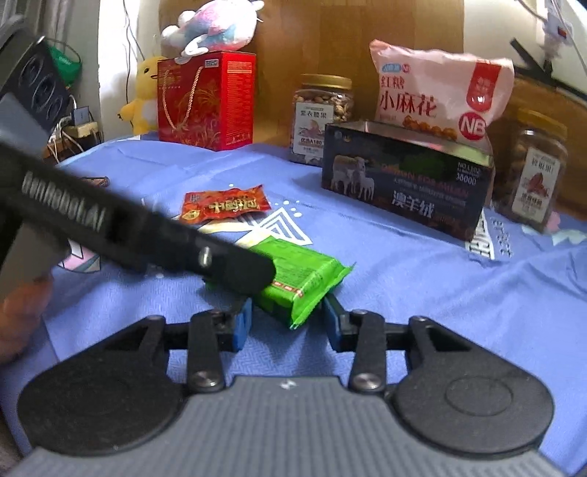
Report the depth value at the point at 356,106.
0.446 metres

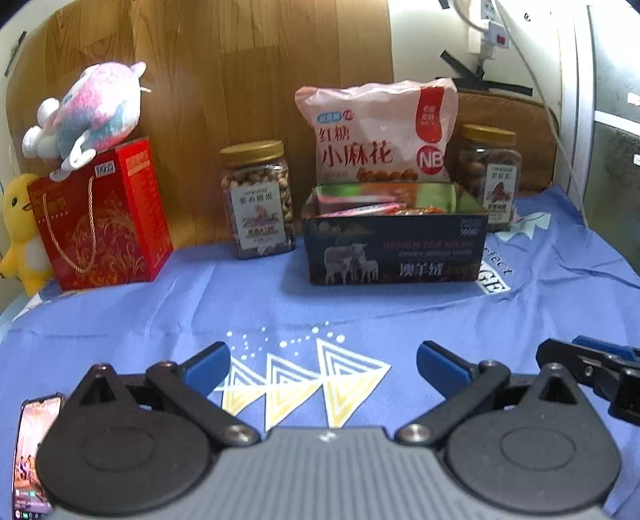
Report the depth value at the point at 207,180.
0.438 metres

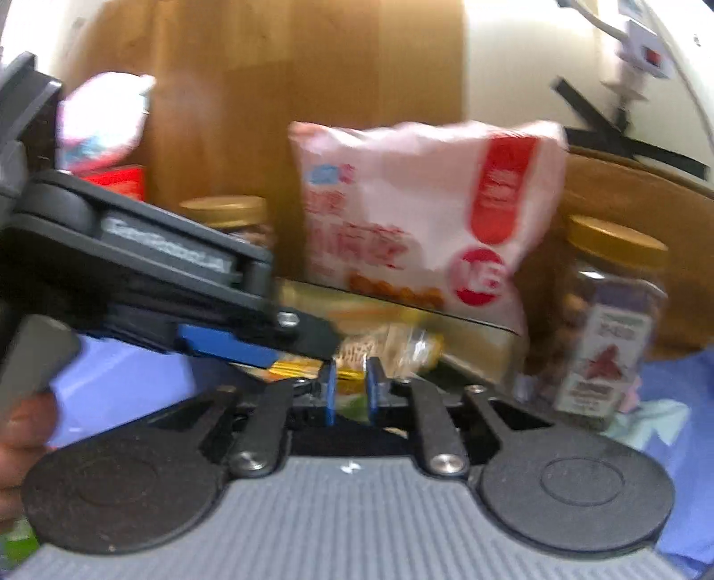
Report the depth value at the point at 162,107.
0.356 metres

